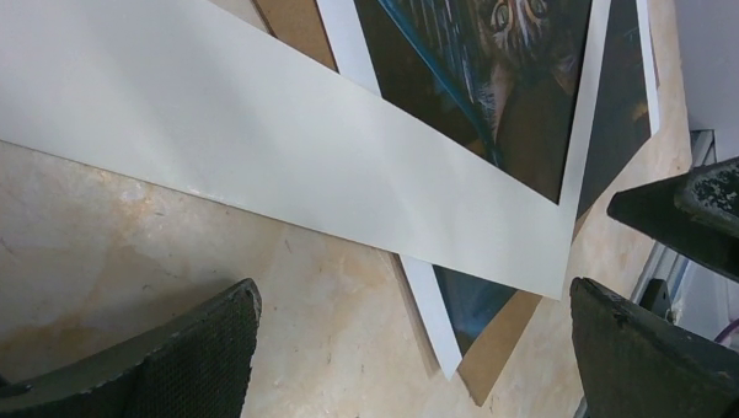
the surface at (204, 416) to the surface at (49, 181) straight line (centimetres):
6
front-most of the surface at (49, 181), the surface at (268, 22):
surface at (49, 181)
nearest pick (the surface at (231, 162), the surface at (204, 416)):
surface at (204, 416)
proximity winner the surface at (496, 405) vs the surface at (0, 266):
surface at (0, 266)
